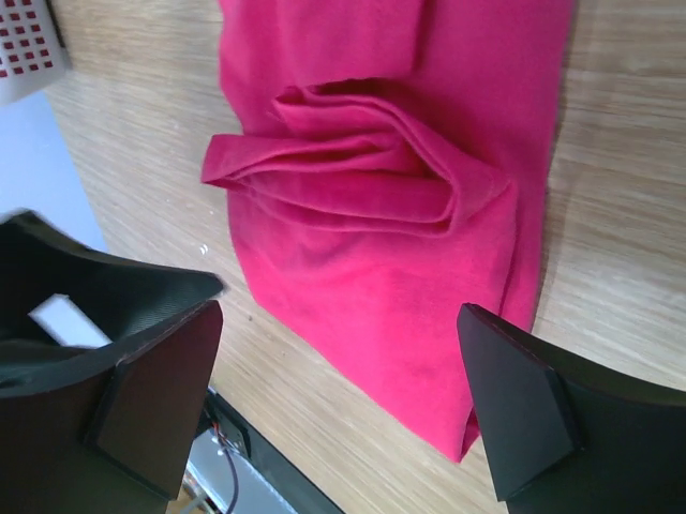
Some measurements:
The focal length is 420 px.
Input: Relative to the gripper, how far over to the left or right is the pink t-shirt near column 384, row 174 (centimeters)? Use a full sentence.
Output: The left/right gap between the gripper fingers and the pink t-shirt near column 384, row 174 measures 1.9cm to the right.
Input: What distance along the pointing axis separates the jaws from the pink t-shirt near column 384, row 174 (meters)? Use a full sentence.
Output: Along the tool axis, the pink t-shirt near column 384, row 174 sits beyond the tool tip by 0.053m.
